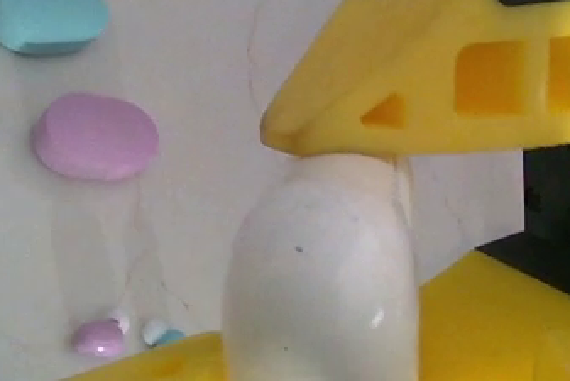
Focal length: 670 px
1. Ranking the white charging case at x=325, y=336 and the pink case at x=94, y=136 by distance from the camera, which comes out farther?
the pink case
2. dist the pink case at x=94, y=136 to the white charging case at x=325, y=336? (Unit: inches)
approximately 11.7 inches
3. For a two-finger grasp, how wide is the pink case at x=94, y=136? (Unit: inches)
approximately 2.4 inches
